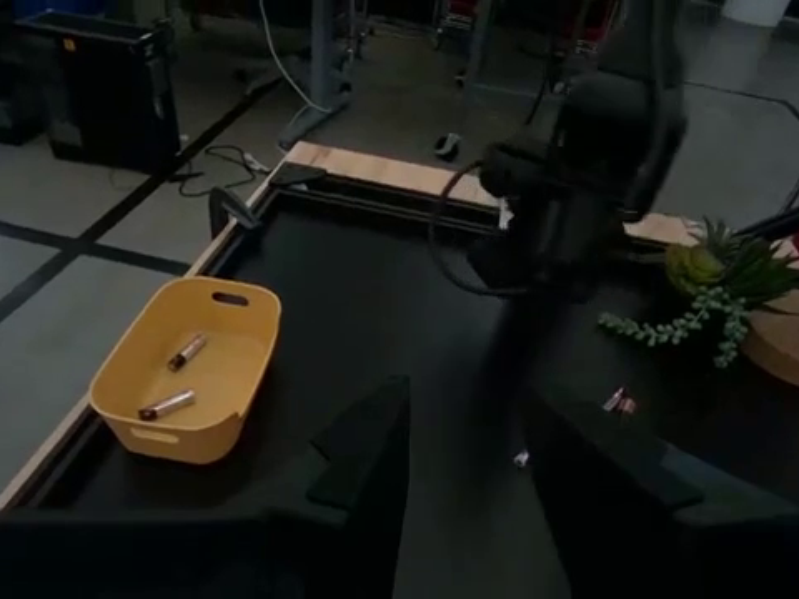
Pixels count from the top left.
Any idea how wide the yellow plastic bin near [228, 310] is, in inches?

4.4 inches

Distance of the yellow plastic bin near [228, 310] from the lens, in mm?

487 millimeters

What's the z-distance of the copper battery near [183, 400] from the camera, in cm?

43.5 centimeters

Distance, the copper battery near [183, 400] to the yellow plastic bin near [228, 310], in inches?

3.6 inches

